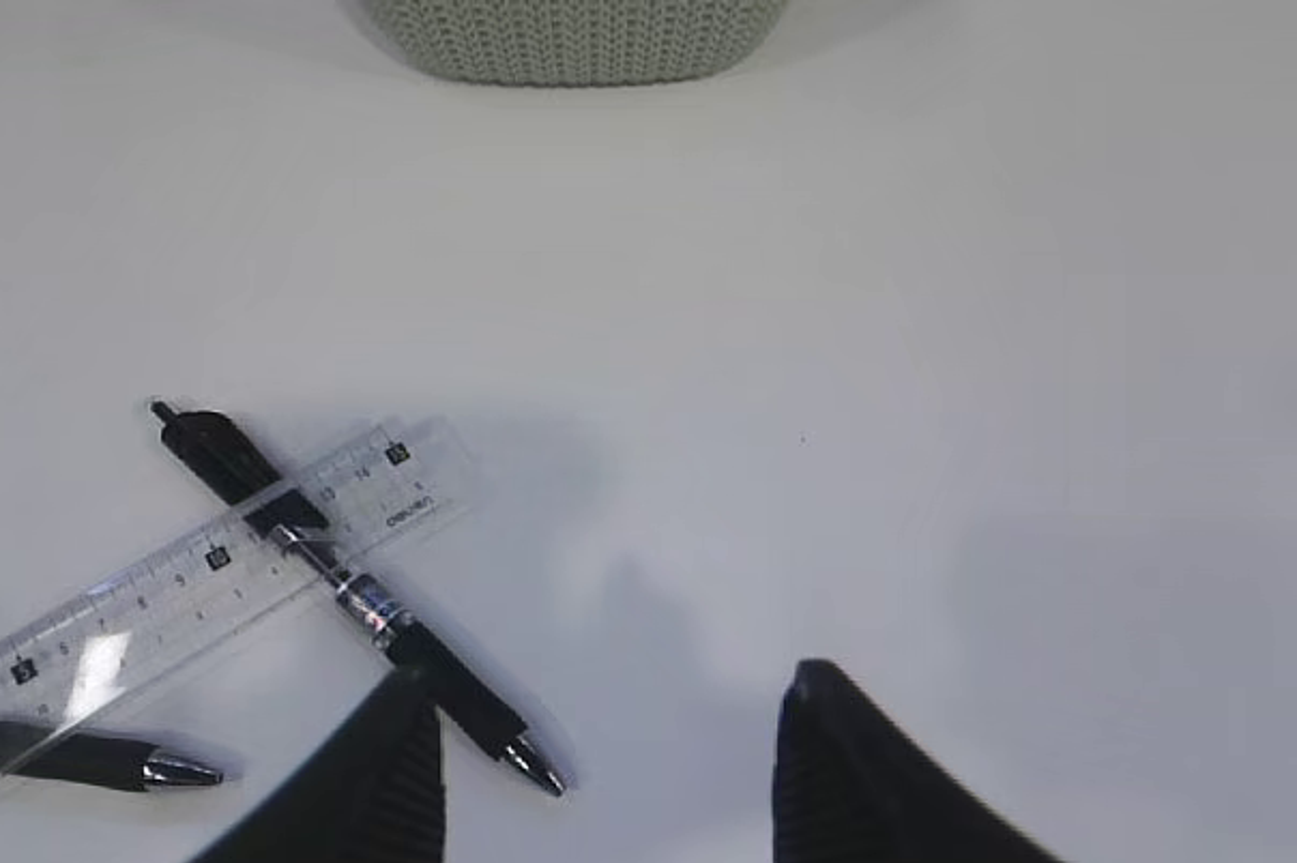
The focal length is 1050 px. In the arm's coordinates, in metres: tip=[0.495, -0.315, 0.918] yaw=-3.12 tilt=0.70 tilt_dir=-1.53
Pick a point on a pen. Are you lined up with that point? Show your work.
Pen: pixel (351, 602)
Where the gripper would land if lowered straight down: (605, 737)
Gap right in the image ≈ -0.061 m
Gap up in the image ≈ 0.032 m
Image right, in the arm's axes = (cos(yaw), sin(yaw)) = (cos(-3.12), sin(-3.12)) = (-1.000, -0.022)
Image up, in the arm's axes = (-sin(yaw), cos(yaw)) = (0.022, -1.000)
Move = gap right × image right + gap up × image up = -0.061 × (-1.000, -0.022) + 0.032 × (0.022, -1.000) = (0.062, -0.031) m
Goal = tip + move = (0.495, -0.315) + (0.062, -0.031) = (0.557, -0.346) m
Length of the move = √(0.062² + (-0.031)²) = 0.069 m
Lined up (within 0.02 m)? 0.069 ≥ 0.02, so no
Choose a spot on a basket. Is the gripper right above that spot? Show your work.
Basket: pixel (565, 33)
Where the gripper would land if lowered straight down: (605, 737)
Gap right in the image ≈ -0.009 m
Gap up in the image ≈ 0.190 m
Image right, in the arm's axes = (cos(yaw), sin(yaw)) = (cos(-3.12), sin(-3.12)) = (-1.000, -0.022)
Image up, in the arm's axes = (-sin(yaw), cos(yaw)) = (0.022, -1.000)
Move = gap right × image right + gap up × image up = -0.009 × (-1.000, -0.022) + 0.190 × (0.022, -1.000) = (0.013, -0.190) m
Goal = tip + move = (0.495, -0.315) + (0.013, -0.190) = (0.508, -0.505) m
Length of the move = √(0.013² + (-0.190)²) = 0.190 m
Lined up (within 0.02 m)? 0.190 ≥ 0.02, so no
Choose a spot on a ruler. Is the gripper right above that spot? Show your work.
Ruler: pixel (183, 580)
Where the gripper would land if lowered straight down: (605, 737)
Gap right in the image ≈ -0.102 m
Gap up in the image ≈ 0.038 m
Image right, in the arm's axes = (cos(yaw), sin(yaw)) = (cos(-3.12), sin(-3.12)) = (-1.000, -0.022)
Image up, in the arm's axes = (-sin(yaw), cos(yaw)) = (0.022, -1.000)
Move = gap right × image right + gap up × image up = -0.102 × (-1.000, -0.022) + 0.038 × (0.022, -1.000) = (0.103, -0.036) m
Goal = tip + move = (0.495, -0.315) + (0.103, -0.036) = (0.598, -0.351) m
Length of the move = √(0.103² + (-0.036)²) = 0.109 m
Lined up (within 0.02 m)? 0.109 ≥ 0.02, so no
